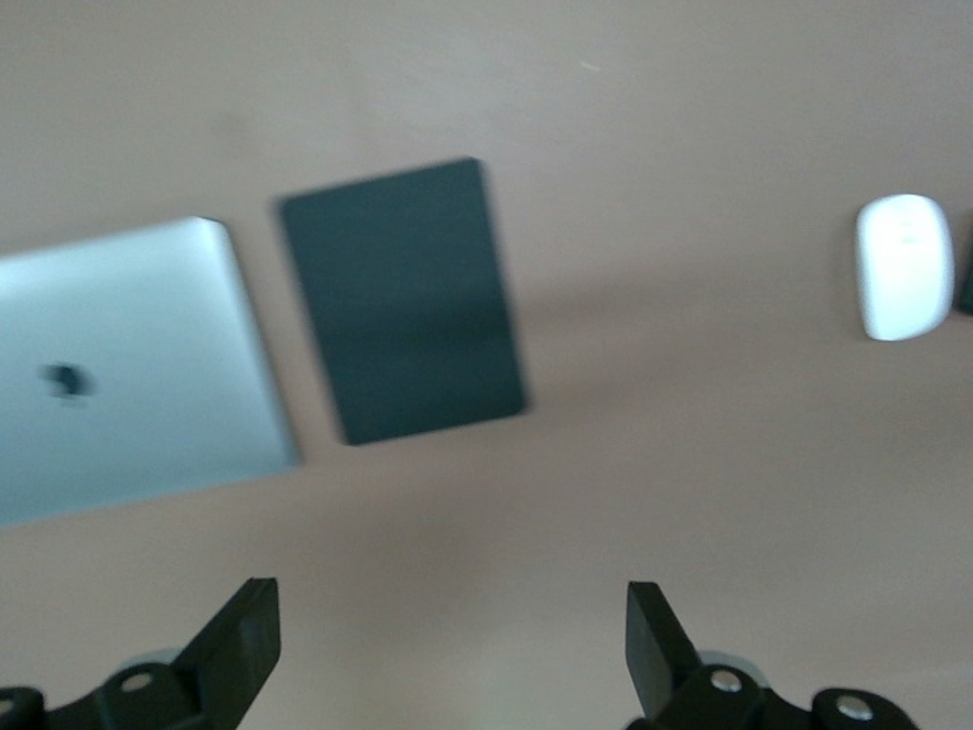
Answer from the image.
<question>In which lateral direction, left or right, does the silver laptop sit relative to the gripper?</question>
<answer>left</answer>
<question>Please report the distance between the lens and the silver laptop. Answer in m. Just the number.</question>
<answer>0.473</answer>
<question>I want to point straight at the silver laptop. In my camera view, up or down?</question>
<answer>up</answer>
